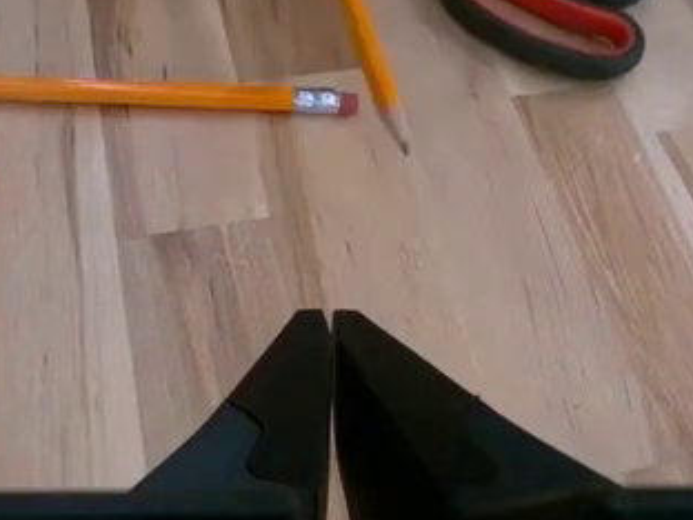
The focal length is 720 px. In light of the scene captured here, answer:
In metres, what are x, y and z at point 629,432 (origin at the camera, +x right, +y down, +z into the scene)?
(0.072, 0.044, 0.197)

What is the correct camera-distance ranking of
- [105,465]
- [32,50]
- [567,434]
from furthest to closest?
[32,50] > [567,434] > [105,465]

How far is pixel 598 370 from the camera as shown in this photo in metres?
0.202

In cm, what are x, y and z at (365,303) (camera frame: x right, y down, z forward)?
(0.5, 1.1, 19.8)

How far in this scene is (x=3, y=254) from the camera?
0.185m

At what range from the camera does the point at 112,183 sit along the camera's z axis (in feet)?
0.656

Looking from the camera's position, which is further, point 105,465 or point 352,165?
point 352,165

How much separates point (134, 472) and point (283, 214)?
0.080 m

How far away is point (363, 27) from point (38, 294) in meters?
0.134

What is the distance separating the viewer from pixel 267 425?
70 mm

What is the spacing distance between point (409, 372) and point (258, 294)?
0.114 meters

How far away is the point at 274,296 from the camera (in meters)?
0.194

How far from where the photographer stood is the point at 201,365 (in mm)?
183

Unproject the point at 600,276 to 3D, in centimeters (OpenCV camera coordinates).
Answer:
(7.2, 0.4, 21.5)

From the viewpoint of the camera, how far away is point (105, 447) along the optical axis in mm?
170

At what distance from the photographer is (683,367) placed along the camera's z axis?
20.7cm

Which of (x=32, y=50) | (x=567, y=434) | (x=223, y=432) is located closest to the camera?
(x=223, y=432)

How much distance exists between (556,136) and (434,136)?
0.131 ft

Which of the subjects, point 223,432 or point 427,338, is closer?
point 223,432

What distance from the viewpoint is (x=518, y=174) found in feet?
0.739

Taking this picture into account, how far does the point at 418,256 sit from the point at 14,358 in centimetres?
11.1

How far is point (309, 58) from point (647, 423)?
14.3cm

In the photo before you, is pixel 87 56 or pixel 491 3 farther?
pixel 491 3
